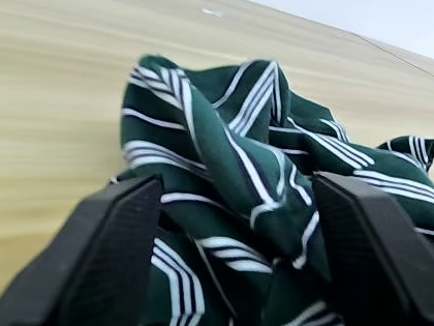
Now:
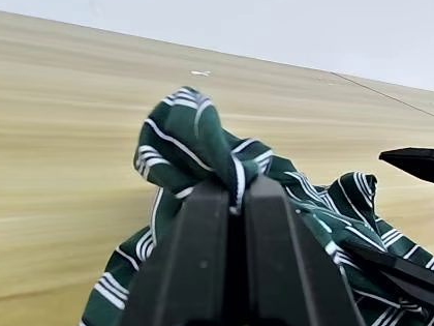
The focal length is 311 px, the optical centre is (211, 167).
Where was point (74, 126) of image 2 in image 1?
[59, 49]
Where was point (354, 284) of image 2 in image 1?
hidden
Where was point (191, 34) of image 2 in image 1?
out of view
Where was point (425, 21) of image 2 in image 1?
out of view
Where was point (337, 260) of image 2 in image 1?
hidden
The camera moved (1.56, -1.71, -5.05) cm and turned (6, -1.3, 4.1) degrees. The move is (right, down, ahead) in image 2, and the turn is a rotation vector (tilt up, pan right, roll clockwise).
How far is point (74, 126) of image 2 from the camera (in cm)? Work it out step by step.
Same point in image 1: (59, 49)
Lens distortion: small
Without the rotation = (59, 49) rotated by (-6, 1.3, -4.1) degrees = (66, 96)
Parallax in y = 96 - 126 = -30 px
Pixels from centre = 96 - 167 = -71 px
Depth = (focal length · move down - pixels from centre · move ahead) / parallax = (311 · (-1.71) - (-71) · (-5.05)) / (-30) = (-531.81 - 358.55) / (-30) = -890.36 / (-30) = 29.7 cm
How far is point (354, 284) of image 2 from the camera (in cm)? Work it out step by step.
Same point in image 1: hidden, so can't triangulate
Depth ≈ 19.4 cm
